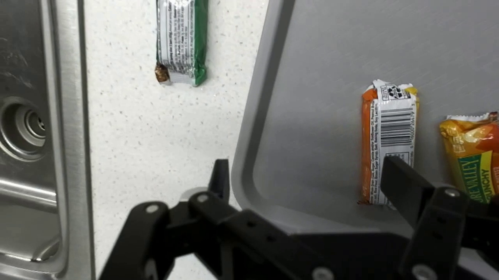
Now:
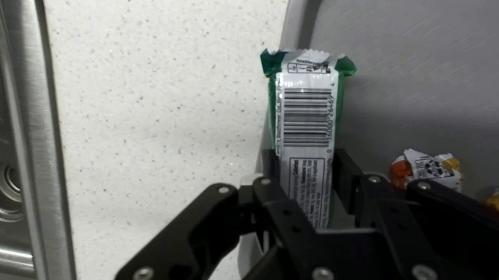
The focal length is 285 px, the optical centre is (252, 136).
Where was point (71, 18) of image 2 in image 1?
out of view
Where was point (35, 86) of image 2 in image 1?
[68, 15]
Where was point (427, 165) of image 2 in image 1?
[390, 91]
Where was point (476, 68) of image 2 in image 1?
[435, 11]
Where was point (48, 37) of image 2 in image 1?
out of view
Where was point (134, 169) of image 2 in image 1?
[147, 94]
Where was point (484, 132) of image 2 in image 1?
[440, 67]
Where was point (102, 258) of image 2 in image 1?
[114, 175]
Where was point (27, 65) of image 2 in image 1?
out of view
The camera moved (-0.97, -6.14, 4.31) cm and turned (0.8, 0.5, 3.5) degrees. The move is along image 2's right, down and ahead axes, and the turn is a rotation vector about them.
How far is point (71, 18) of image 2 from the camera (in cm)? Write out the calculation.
Match in image 1: out of view, so can't triangulate
Depth ≈ 21.4 cm
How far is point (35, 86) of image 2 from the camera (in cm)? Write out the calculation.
Match in image 1: (68, 15)
Lens distortion: small
Corrected for the turn = (68, 15) rotated by (-0.8, -0.5, -3.5) degrees = (59, 30)
Parallax in y = 30 - 86 = -56 px
Pixels from centre = 30 - 136 = -106 px
Depth = (focal length × move down - pixels from centre × move ahead) / parallax = (285 × (-6.14) - (-106) × 4.31) / (-56) = (-1749.9 - (-456.86)) / (-56) = -1293.04 / (-56) = 23.1 cm
